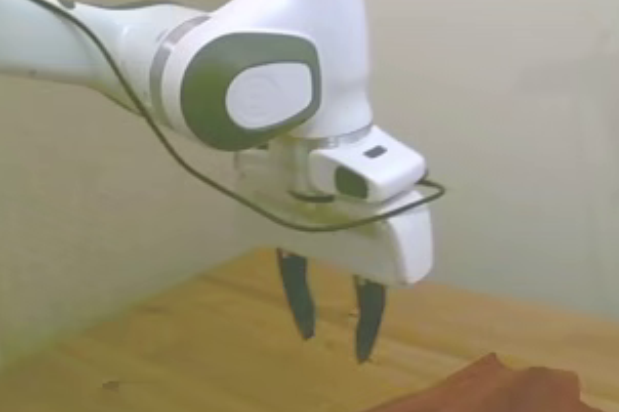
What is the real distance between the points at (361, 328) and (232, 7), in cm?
30.0
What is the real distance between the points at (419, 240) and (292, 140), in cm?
12.8
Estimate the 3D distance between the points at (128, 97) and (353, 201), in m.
0.194
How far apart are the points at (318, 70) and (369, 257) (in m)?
0.164
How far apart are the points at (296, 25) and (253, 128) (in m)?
0.083
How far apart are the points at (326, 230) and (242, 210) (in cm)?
10.6
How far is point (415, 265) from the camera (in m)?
0.636
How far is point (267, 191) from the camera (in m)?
0.719
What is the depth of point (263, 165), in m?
0.711
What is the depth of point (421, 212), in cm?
63.9
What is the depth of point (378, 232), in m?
0.646
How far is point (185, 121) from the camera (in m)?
0.555
